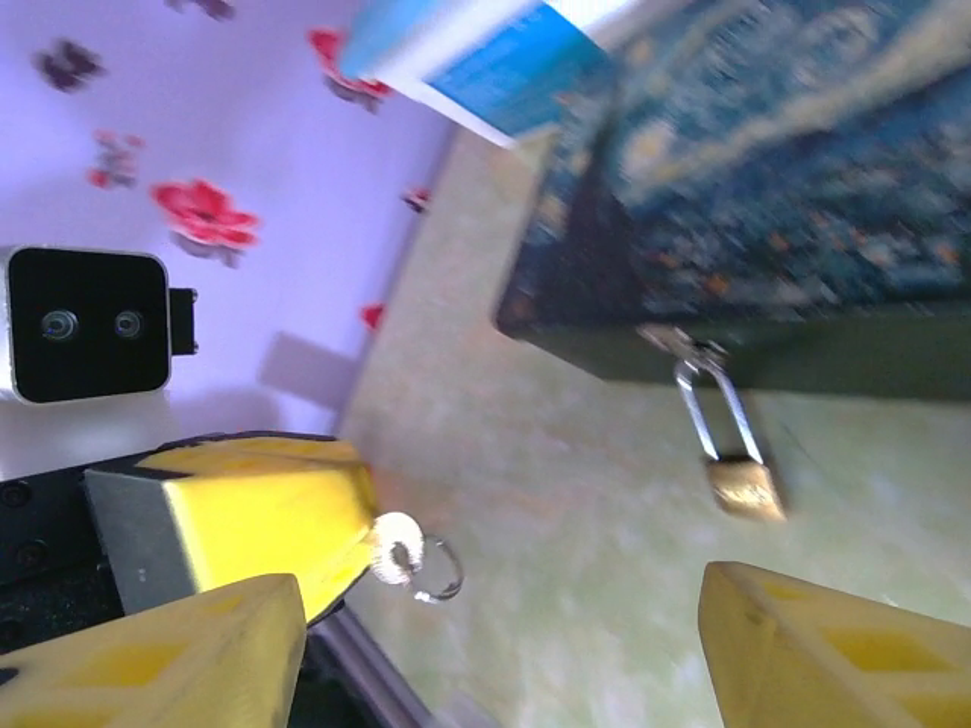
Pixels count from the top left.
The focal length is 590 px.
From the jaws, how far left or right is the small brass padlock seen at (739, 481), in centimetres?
10.3 cm right
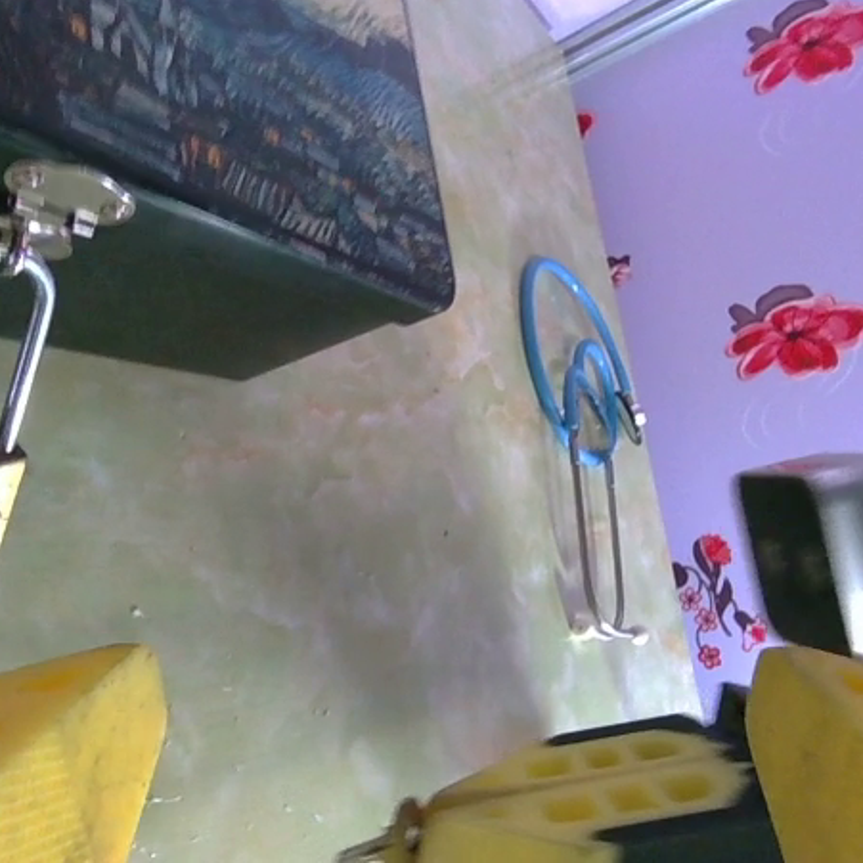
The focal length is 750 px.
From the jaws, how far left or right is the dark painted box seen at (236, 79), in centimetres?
5.0 cm left
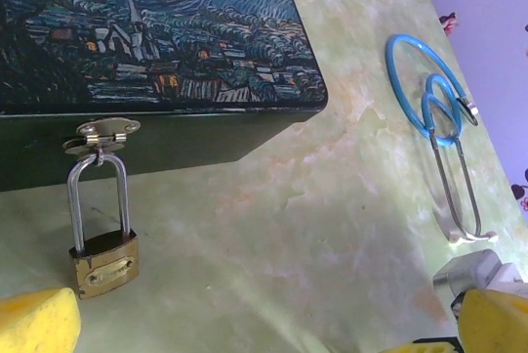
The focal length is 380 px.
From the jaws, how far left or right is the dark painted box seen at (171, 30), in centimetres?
4.3 cm left
